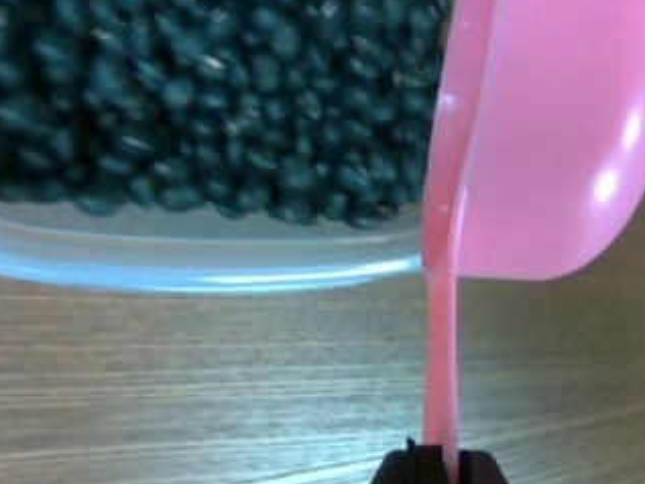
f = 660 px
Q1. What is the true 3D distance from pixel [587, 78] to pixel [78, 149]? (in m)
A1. 0.120 m

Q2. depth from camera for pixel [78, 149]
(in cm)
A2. 16.7 cm

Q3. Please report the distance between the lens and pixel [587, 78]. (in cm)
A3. 9.5 cm

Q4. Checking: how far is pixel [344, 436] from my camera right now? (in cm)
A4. 27.5 cm

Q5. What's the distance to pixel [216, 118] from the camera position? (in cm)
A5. 18.1 cm

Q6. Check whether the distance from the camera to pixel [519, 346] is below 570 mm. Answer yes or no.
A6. yes

